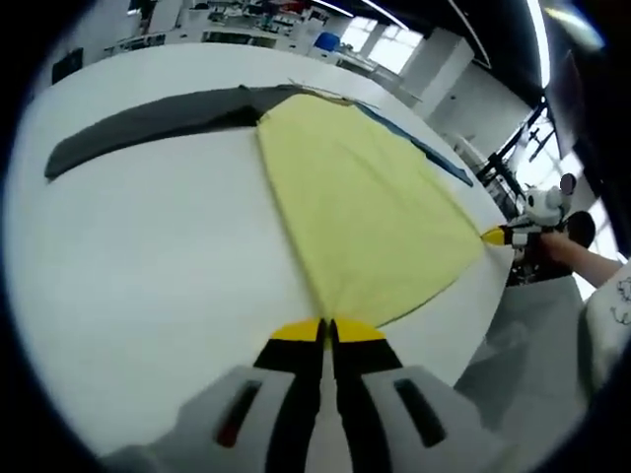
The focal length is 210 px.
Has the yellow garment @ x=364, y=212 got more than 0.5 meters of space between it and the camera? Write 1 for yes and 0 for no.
0
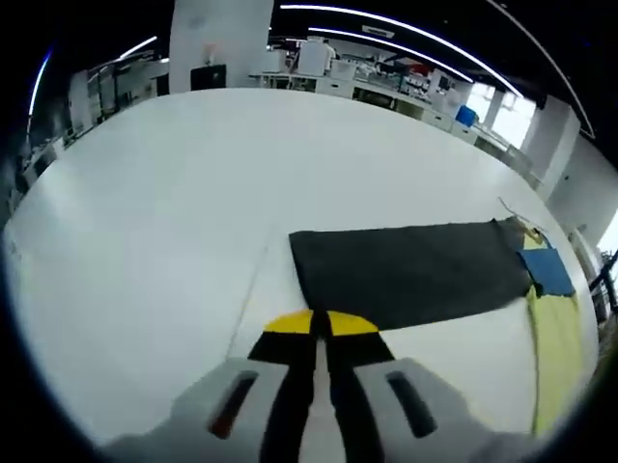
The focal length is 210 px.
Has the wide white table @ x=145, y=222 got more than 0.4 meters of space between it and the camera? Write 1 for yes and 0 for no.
0
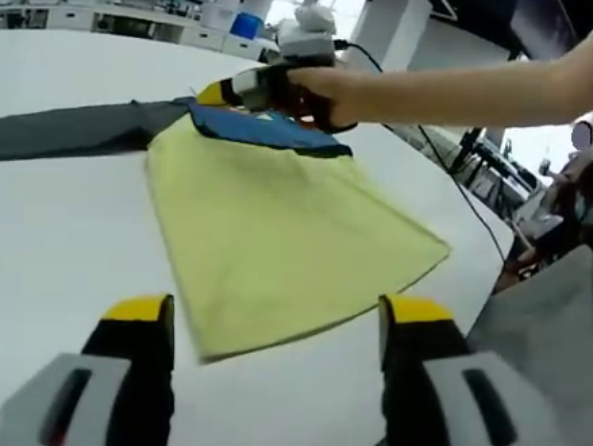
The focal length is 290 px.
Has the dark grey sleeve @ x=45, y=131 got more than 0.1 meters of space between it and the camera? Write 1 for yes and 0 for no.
1
